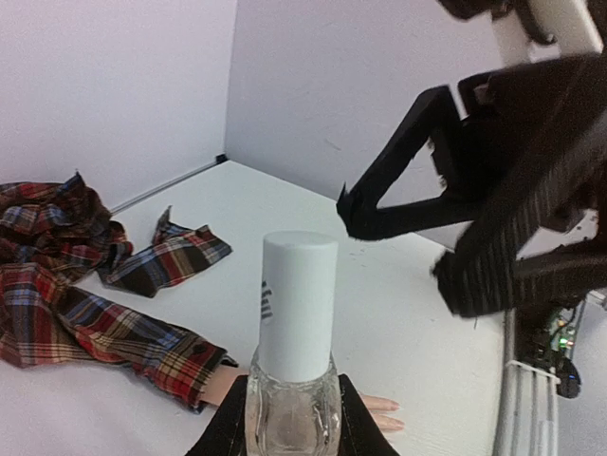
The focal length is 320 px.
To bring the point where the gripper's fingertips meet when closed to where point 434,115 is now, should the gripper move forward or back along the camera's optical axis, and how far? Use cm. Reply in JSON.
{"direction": "forward", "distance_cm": 2.8}

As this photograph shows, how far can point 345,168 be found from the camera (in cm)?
70.1

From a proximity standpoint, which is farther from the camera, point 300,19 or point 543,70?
point 300,19

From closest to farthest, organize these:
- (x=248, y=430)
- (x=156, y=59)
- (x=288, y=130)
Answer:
(x=248, y=430)
(x=156, y=59)
(x=288, y=130)

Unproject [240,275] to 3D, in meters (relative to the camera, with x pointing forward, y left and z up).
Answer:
(0.476, 0.082, -0.079)

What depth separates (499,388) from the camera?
0.341 metres

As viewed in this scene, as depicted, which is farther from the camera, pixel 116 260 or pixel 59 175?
pixel 59 175

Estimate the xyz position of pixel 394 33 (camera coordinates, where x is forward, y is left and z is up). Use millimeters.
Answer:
(530, -190, 362)

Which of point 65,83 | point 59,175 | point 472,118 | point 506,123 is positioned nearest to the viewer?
point 506,123

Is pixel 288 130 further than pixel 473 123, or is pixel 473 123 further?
pixel 288 130

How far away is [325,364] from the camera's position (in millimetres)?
80

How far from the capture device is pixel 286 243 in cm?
7.4

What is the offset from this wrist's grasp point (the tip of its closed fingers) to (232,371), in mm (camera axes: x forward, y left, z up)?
(207, 64, -100)

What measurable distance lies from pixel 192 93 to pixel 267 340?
0.707 meters

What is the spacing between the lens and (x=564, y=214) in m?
0.092

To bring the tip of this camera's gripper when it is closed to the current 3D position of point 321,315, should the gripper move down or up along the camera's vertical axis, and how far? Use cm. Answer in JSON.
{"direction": "up", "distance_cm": 2.9}

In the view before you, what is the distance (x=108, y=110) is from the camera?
19.56 inches

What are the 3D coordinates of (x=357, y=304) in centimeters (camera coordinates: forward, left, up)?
(45.6, -9.0, -12.0)

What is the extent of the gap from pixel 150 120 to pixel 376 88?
1.514 ft

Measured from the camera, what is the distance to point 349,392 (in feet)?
0.256

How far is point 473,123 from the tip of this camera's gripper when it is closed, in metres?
0.128

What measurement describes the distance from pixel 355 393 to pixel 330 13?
2.255 ft

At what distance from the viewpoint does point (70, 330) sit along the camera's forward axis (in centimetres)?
28.1

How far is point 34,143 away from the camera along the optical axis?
0.388 metres

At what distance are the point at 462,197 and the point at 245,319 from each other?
33.5 cm

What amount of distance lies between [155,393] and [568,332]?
619mm

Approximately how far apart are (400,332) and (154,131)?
59.6 centimetres
